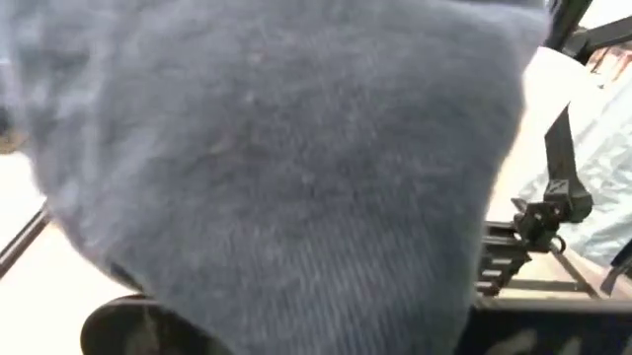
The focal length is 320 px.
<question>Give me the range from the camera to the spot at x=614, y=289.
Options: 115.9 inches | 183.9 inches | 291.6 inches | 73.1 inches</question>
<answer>73.1 inches</answer>
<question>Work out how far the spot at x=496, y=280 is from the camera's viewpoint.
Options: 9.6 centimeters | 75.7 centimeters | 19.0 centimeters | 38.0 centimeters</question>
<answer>75.7 centimeters</answer>
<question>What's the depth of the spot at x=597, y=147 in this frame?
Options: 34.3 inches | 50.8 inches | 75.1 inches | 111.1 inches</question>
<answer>75.1 inches</answer>
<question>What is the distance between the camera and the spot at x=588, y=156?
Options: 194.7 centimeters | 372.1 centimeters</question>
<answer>194.7 centimeters</answer>
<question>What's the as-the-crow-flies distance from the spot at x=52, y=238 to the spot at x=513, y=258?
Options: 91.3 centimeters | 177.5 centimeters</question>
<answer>91.3 centimeters</answer>
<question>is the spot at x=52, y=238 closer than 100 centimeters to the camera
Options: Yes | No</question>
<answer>Yes</answer>
